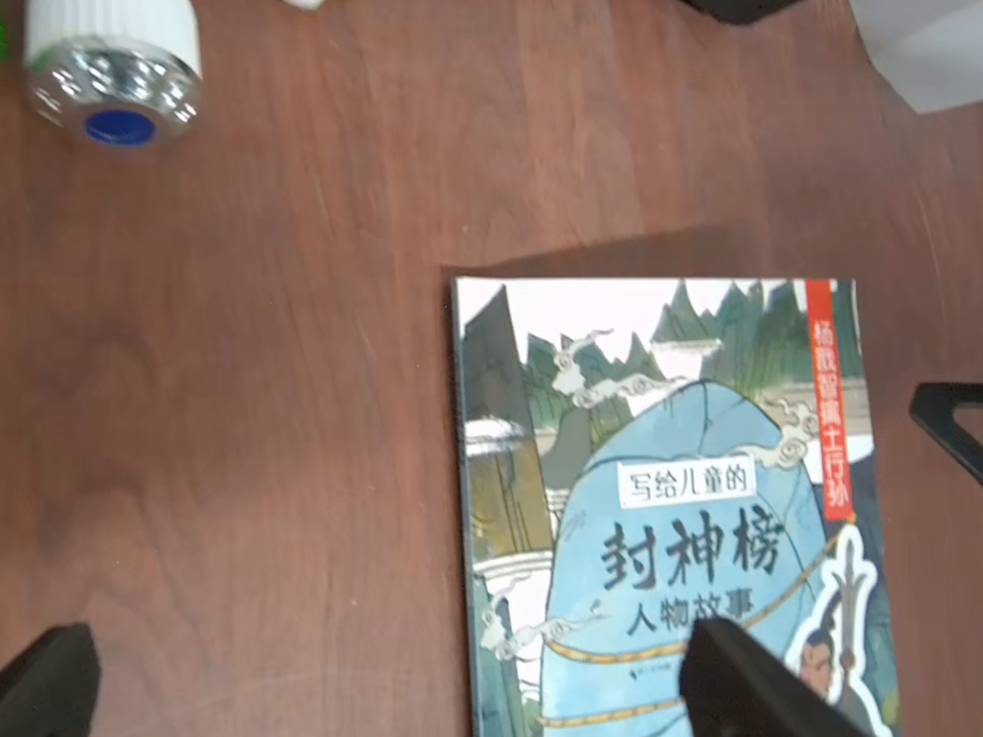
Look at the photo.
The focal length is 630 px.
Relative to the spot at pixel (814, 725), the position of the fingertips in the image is higher.
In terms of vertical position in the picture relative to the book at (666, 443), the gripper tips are further down.
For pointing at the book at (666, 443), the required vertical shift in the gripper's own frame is down.
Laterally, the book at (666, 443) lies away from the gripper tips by 0.10 meters right.
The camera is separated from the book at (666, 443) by 0.23 meters.
